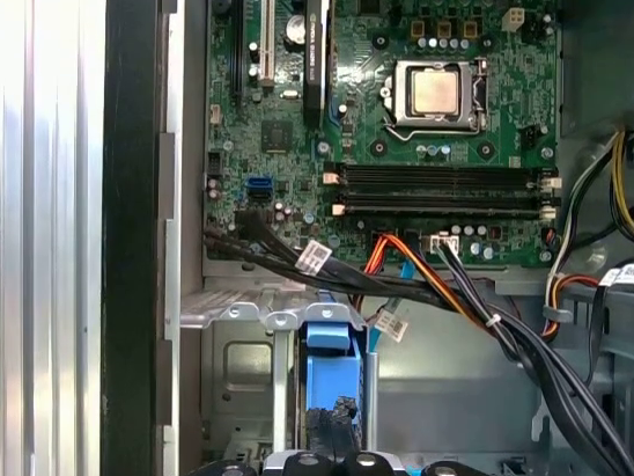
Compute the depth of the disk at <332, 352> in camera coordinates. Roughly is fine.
183 millimeters.
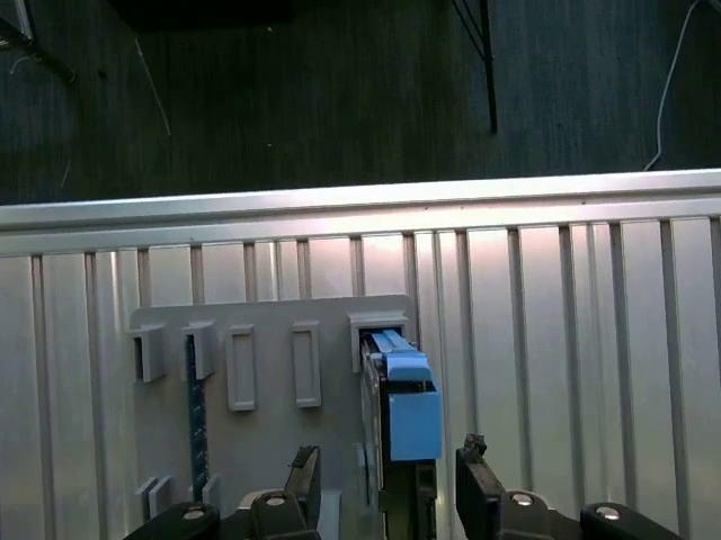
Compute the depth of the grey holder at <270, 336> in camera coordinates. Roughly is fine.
321 millimeters.
